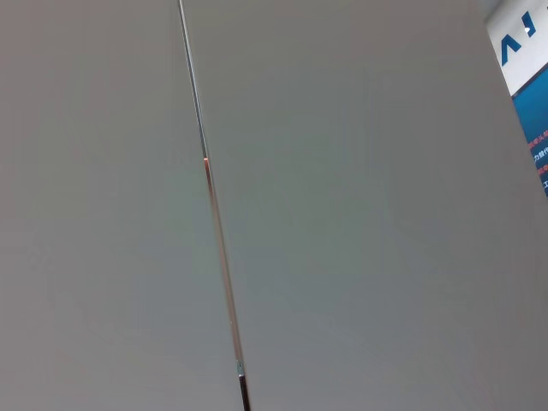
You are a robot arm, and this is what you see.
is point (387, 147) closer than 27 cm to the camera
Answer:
No
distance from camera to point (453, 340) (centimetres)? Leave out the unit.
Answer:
55.2
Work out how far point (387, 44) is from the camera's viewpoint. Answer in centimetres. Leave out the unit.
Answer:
62.5
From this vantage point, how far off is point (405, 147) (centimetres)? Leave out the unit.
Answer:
59.6
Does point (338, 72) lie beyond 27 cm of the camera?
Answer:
Yes
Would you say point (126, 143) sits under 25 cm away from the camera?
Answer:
No
